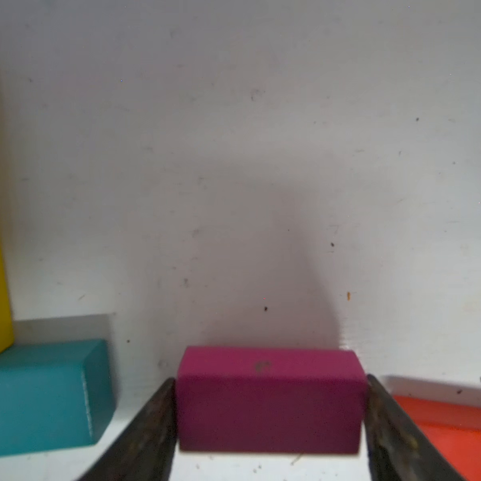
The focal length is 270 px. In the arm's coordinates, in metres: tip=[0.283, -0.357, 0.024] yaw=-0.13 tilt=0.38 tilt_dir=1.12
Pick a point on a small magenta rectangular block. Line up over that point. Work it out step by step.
Small magenta rectangular block: at (269, 417)
Where the gripper would land: (267, 388)
Error right in the picture ≈ -0.001 m
Error up in the picture ≈ 0.000 m
Picture right, in the arm's axes = (cos(yaw), sin(yaw)) = (cos(-0.13), sin(-0.13)) = (0.992, -0.130)
Picture up, in the arm's axes = (-sin(yaw), cos(yaw)) = (0.130, 0.992)
Move = error right × picture right + error up × picture up = -0.001 × (0.992, -0.130) + 0.000 × (0.130, 0.992) = (-0.001, 0.000) m
Goal = tip + move = (0.283, -0.357) + (-0.001, 0.000) = (0.282, -0.357) m
Length of the move = √((-0.001)² + 0.000²) = 0.001 m
Lined up already (within 0.02 m)? 0.001 < 0.02, so yes
